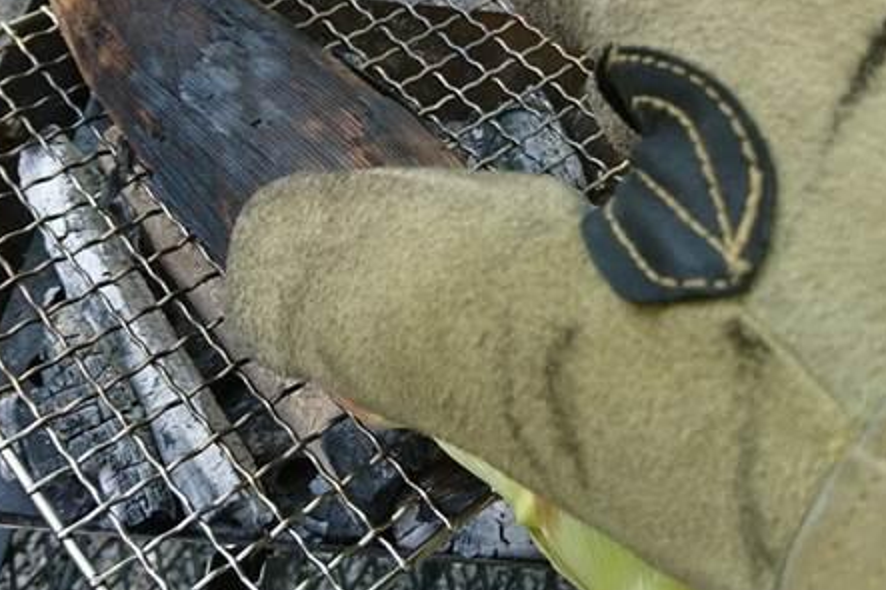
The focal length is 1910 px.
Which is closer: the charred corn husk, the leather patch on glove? The leather patch on glove
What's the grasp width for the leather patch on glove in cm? 3.1 centimeters
